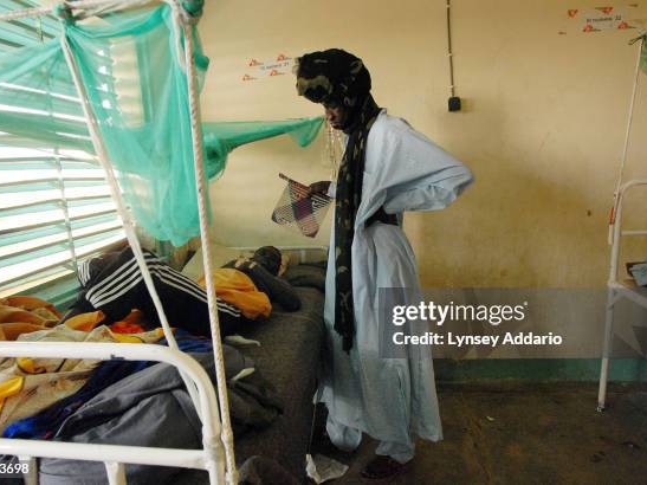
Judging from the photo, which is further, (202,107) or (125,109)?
(202,107)

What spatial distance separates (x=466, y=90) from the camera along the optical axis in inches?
80.3

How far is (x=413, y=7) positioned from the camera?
200cm

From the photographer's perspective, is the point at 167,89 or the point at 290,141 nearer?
the point at 167,89

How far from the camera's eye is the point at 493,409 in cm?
200

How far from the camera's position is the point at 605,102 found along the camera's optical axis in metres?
2.01

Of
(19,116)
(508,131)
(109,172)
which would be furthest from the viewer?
(508,131)

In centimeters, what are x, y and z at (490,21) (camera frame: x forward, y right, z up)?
(198, 82, 109)

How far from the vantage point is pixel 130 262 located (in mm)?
1188

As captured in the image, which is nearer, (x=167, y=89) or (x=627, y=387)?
(x=167, y=89)

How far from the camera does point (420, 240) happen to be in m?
2.20

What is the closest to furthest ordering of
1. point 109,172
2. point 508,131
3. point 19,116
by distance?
point 109,172 < point 19,116 < point 508,131

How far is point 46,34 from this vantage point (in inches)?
50.3

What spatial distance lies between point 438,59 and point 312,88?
40.3 inches

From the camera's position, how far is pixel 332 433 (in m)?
1.59

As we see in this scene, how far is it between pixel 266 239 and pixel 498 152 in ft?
4.37

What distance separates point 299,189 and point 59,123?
104 centimetres

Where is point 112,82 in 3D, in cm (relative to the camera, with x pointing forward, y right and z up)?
(70, -38, 29)

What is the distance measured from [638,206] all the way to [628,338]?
0.70 meters

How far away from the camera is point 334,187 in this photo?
1.67 m

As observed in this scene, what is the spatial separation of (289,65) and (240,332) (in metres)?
1.43

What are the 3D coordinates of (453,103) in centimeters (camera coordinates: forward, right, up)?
(202, 65, 70)

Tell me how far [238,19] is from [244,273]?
1377 mm
